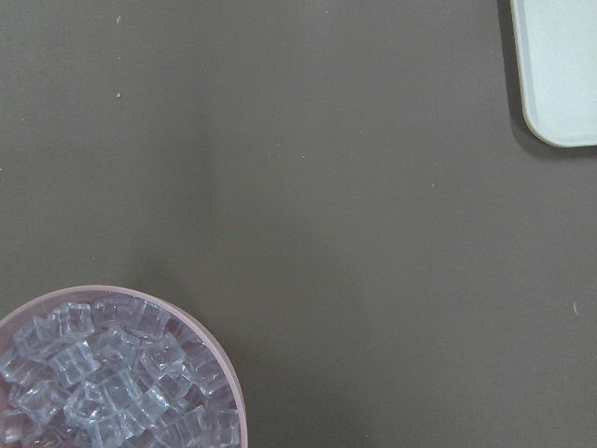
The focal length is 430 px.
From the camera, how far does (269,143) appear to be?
380 mm

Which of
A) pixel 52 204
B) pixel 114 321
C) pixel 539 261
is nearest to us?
pixel 114 321

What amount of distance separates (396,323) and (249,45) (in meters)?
0.28

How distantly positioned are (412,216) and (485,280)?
0.08 m

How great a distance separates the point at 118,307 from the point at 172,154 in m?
0.14

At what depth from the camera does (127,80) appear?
0.39m

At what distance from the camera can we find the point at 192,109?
0.39 meters

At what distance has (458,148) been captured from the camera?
37.1 centimetres

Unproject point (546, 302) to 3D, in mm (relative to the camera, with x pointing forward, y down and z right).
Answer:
(357, 63, 204)

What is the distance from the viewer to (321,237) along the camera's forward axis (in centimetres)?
37.1

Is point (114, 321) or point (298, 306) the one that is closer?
point (114, 321)

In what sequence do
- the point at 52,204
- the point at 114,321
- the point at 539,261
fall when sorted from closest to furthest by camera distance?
the point at 114,321 < the point at 539,261 < the point at 52,204

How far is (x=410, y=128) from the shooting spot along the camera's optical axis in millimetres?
375

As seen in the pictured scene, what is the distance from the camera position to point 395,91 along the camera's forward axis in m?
0.38

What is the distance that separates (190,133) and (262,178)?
7.7cm

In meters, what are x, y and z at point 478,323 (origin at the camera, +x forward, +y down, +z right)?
(0.359, 0.080, 0.149)

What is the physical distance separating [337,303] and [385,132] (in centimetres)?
15.3

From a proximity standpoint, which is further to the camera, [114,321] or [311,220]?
[311,220]

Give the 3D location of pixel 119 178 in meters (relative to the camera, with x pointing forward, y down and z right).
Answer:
(0.384, -0.042, -0.159)

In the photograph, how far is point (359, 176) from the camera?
0.37 m

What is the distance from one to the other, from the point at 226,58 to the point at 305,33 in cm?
7.4

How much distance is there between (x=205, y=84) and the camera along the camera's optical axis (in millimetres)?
387
